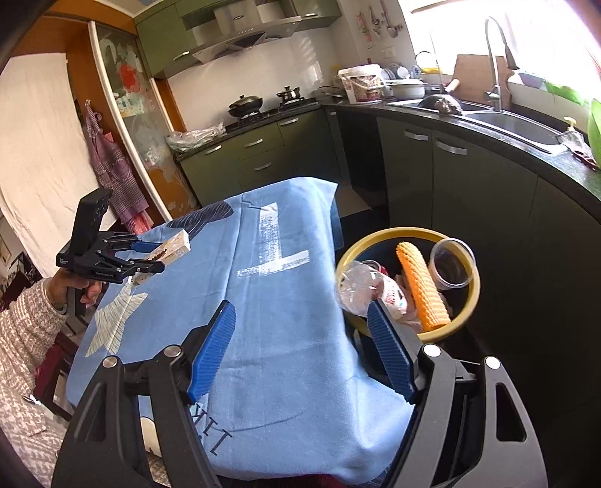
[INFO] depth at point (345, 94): 1676 millimeters
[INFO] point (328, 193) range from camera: 560 millimeters
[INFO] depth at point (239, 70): 1703 millimeters
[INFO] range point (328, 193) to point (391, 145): 565 millimeters
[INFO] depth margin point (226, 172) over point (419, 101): 989 millimeters
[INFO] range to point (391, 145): 889 millimeters
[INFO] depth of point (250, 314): 290 millimeters
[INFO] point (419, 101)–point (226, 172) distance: 1538 millimeters
